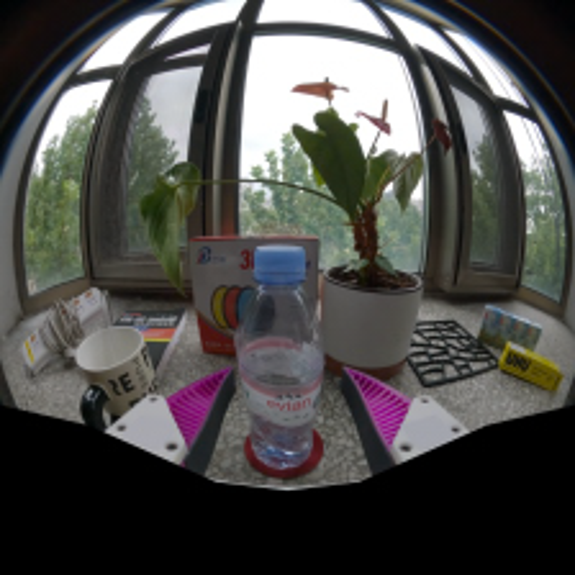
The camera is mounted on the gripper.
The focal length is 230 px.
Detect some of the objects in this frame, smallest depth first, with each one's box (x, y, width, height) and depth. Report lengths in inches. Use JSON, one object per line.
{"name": "white power strip", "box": [105, 395, 82, 70], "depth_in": 2.7}
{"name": "white power strip", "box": [390, 395, 80, 67], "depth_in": 2.7}
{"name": "clear plastic water bottle", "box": [234, 246, 89, 224], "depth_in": 5.2}
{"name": "red round coaster", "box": [244, 429, 79, 48], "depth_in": 8.0}
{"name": "potted plant", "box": [141, 80, 311, 297], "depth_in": 11.0}
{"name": "red and white box", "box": [190, 236, 128, 118], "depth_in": 13.6}
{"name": "black trivet", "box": [408, 321, 90, 67], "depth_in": 14.2}
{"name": "black book", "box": [116, 308, 71, 69], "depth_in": 16.5}

